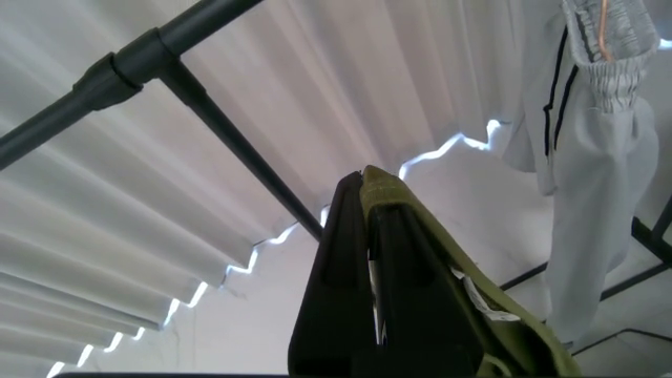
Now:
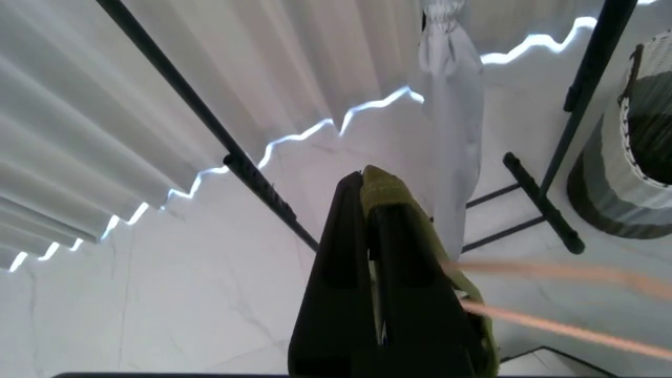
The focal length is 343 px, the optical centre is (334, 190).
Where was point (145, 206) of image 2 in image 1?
[204, 286]
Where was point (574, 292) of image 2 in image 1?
out of view
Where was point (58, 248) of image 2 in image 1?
[122, 338]
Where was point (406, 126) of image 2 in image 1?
[469, 174]
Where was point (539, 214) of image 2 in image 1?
[658, 262]
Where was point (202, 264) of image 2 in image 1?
[270, 346]
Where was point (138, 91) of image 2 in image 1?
[196, 176]
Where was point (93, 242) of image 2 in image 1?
[156, 329]
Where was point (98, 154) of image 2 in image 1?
[159, 242]
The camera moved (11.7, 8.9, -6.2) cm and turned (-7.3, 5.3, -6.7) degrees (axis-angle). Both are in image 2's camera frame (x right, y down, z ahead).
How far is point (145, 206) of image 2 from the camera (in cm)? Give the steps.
Match in image 1: (204, 286)
Lens distortion: small
Without the rotation = (204, 286) rotated by (7.3, -5.3, 6.7) degrees = (162, 226)
Shift in y = 226 - 206 = 20 px
Pixels from centre = 226 - 190 = 36 px
Depth = (focal length · move down - pixels from centre · move ahead) / shift = (343 · 8.9 - 36 · (-6.2)) / 20 = (3052.7 - (-223.2)) / 20 = 3275.9 / 20 = 163.8 cm
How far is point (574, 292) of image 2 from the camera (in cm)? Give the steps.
Match in image 1: out of view, so can't triangulate
Depth by eye ≈ 98.6 cm
